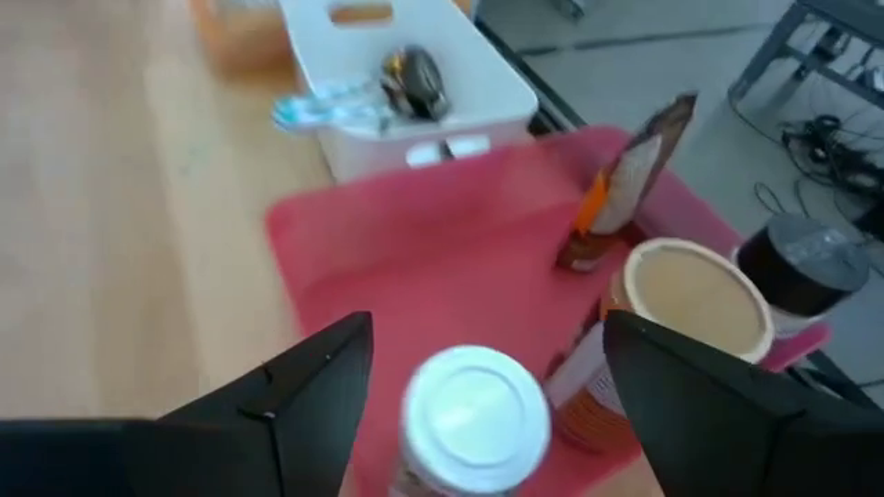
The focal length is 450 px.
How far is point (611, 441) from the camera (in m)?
0.213
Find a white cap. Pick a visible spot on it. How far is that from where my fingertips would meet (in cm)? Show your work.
Where the fingertips would meet: at (487, 326), depth ≈ 10.9 cm
White cap: at (474, 406), depth ≈ 13.6 cm
Forward = object depth - fingertip depth = 13.6 - 10.9 = 2.7 cm
Right of the fingertips ≈ -0.1 cm
Down from the fingertips ≈ 2.9 cm
Total distance = sqrt(forward^2 + right^2 + down^2) = sqrt(2.7^2 + (-0.1)^2 + 2.9^2) = 4.0 cm
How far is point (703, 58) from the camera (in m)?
2.510
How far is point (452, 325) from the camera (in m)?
0.277
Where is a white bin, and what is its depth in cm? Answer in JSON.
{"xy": [341, 50], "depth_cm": 39.6}
